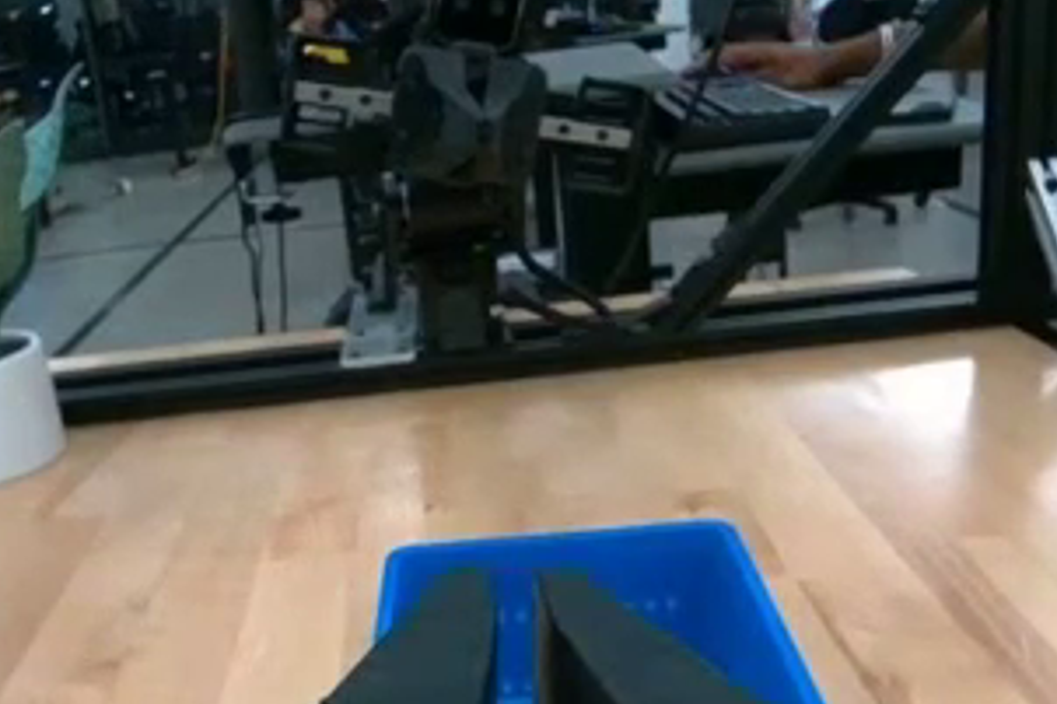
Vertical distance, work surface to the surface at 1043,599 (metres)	0.000
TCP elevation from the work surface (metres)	0.187
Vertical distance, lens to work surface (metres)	0.246
